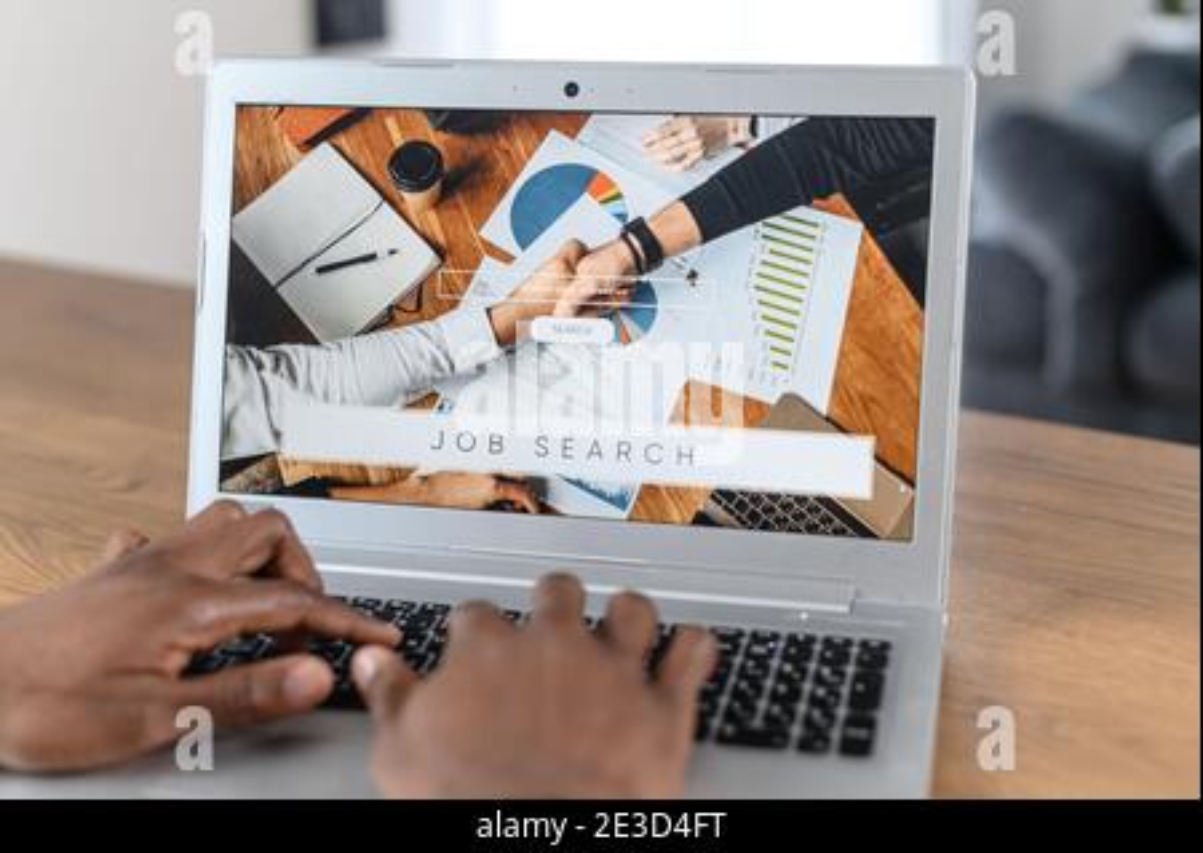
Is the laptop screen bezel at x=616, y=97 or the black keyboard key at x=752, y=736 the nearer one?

black keyboard key

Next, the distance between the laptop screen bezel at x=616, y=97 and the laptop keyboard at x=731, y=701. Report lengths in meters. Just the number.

0.37

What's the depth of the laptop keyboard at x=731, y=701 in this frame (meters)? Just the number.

1.28

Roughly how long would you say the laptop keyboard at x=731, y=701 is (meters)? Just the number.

0.33

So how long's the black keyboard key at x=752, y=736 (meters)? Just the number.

0.03

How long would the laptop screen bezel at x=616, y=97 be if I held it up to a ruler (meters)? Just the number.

0.42

